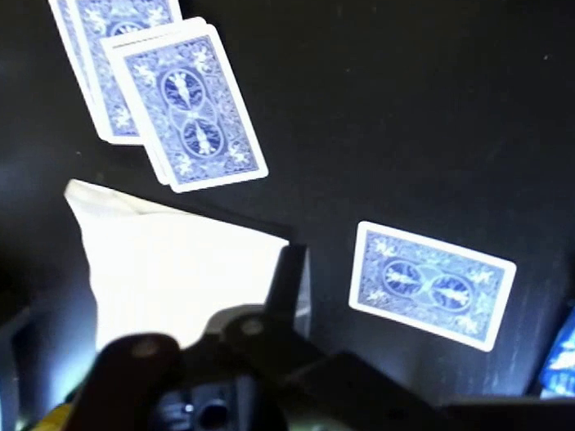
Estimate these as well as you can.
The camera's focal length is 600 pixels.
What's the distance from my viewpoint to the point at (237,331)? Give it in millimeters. about 117 mm
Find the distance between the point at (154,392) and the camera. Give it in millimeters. about 100 mm
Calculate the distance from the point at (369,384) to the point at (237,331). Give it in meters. about 0.034 m
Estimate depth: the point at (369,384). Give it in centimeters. about 9.1 cm
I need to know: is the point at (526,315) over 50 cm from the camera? no
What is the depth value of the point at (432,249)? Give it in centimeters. about 31.5 cm
